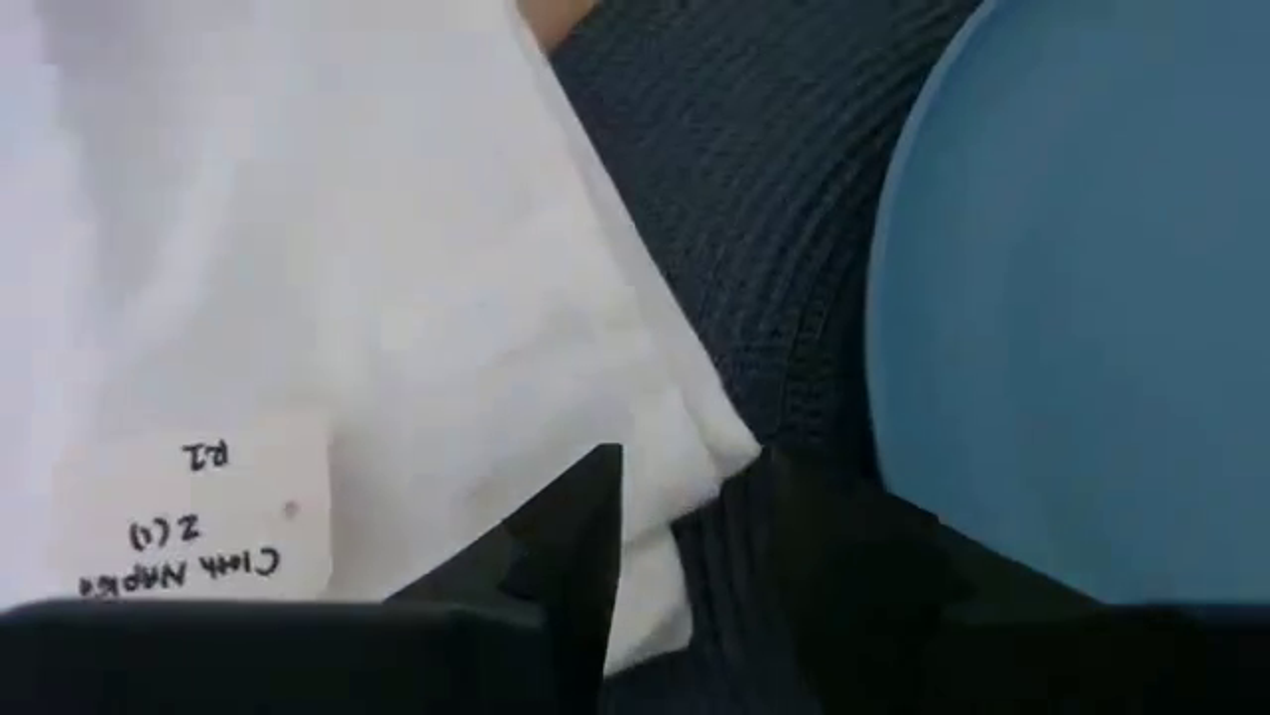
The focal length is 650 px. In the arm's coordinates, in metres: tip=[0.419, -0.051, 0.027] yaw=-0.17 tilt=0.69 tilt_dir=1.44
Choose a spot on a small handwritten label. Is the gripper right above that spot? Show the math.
Small handwritten label: pixel (189, 519)
Going straight down, the gripper lands at: (694, 496)
Gap right in the picture ≈ -0.096 m
Gap up in the picture ≈ -0.005 m
Picture right, in the arm's axes = (cos(yaw), sin(yaw)) = (cos(-0.17), sin(-0.17)) = (0.986, -0.169)
Picture up, in the arm's axes = (-sin(yaw), cos(yaw)) = (0.169, 0.986)
Move = gap right * picture right + gap up * picture up = -0.096 * (0.986, -0.169) + (-0.005) * (0.169, 0.986) = (-0.096, 0.011) m
New position = tip + move = (0.419, -0.051) + (-0.096, 0.011) = (0.323, -0.040) m
Length of the move = sqrt((-0.096)^2 + 0.011^2) = 0.097 m
Lined up (within 0.02 m)? 0.097 >= 0.02, so no
